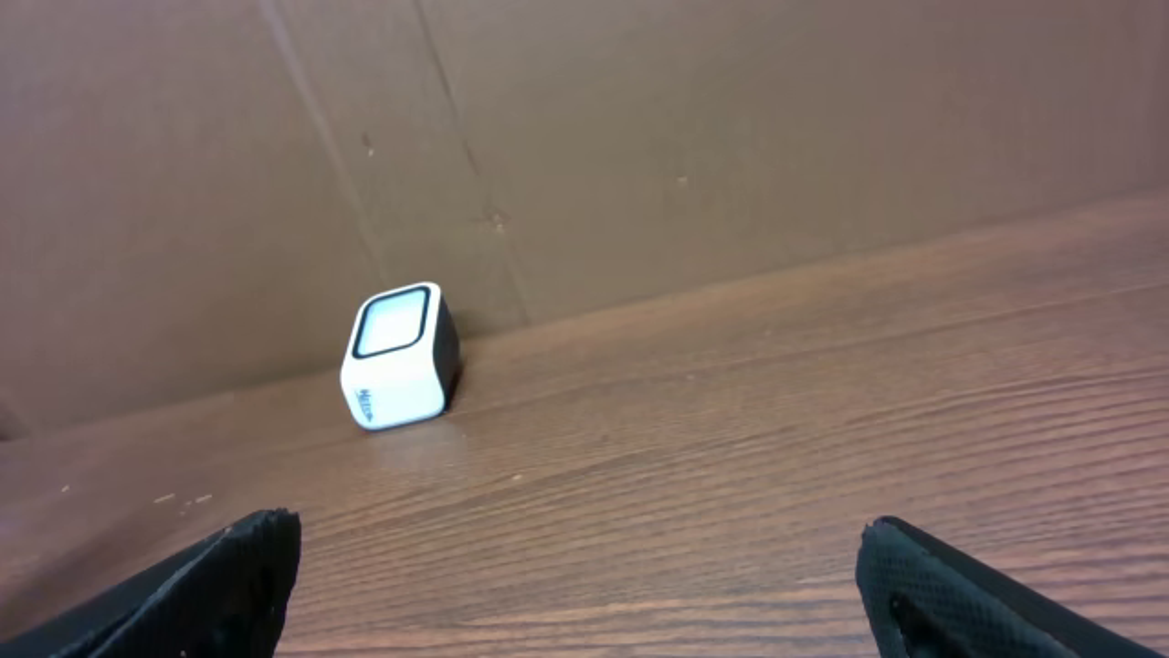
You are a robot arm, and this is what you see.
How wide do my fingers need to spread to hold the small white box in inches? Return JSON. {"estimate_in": 4.4}
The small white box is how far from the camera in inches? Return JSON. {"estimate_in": 20.5}
